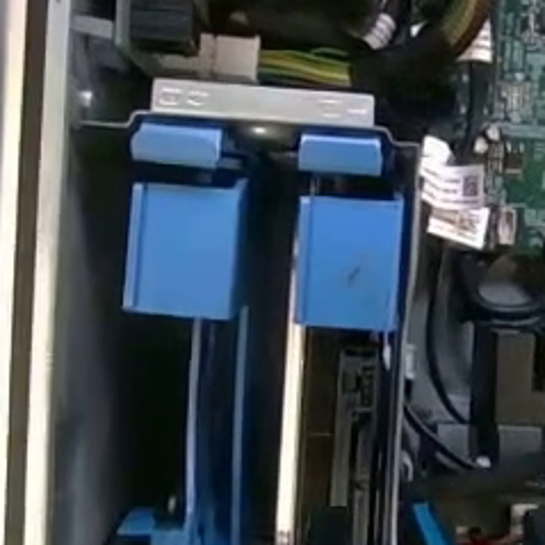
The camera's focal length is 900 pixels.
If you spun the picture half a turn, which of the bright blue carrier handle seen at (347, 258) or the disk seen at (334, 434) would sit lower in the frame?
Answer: the bright blue carrier handle
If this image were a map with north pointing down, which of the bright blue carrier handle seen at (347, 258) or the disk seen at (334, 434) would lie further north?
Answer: the disk
